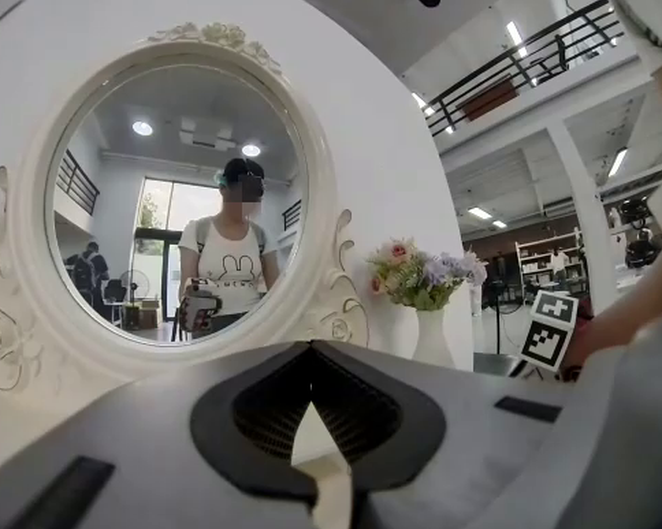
* **real distance the point at (207, 73) to the point at (316, 215):** 42.1 centimetres
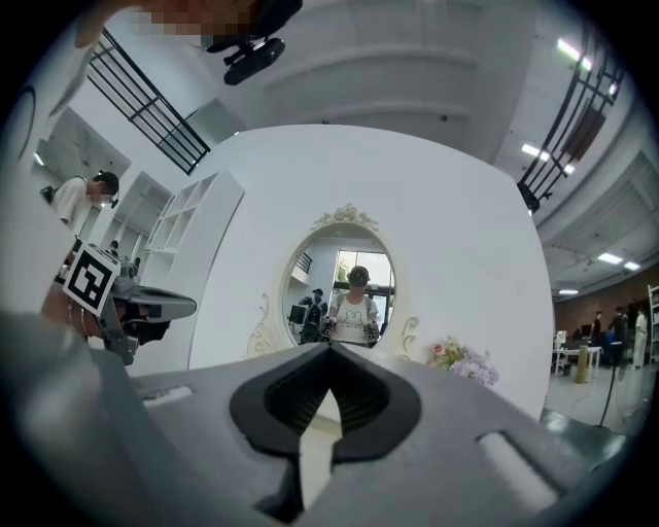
* **real distance the point at (219, 148) to the point at (323, 320):** 335.5 centimetres
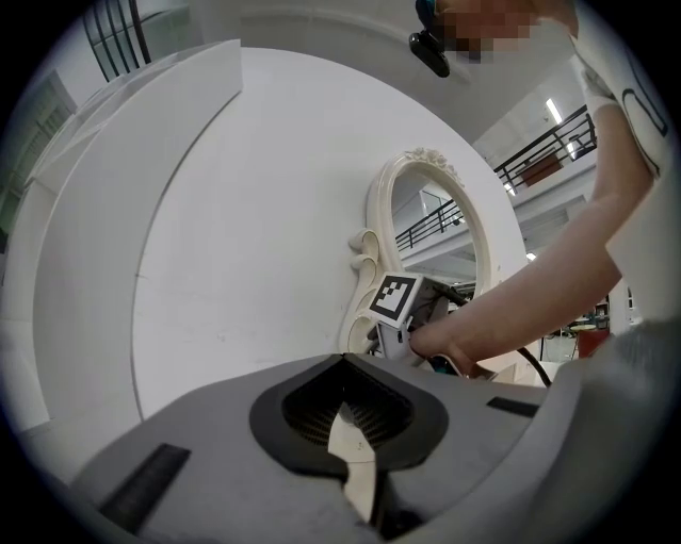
* **real distance the point at (301, 220) to the point at (384, 324):** 29.9 centimetres
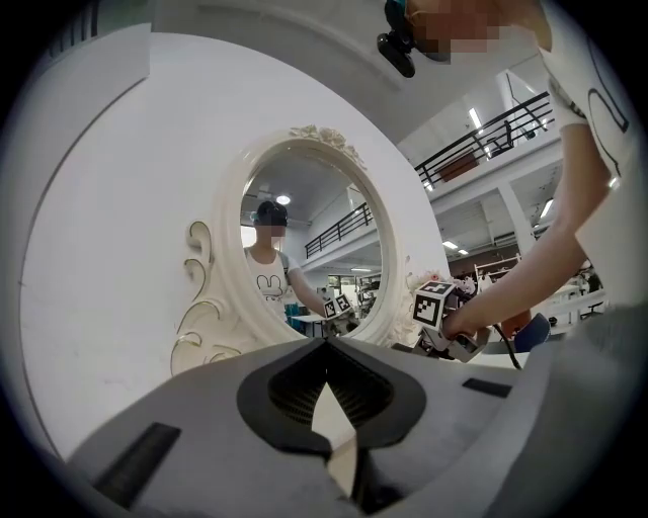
* **real distance the point at (204, 230) to the point at (454, 347):** 48.8 centimetres
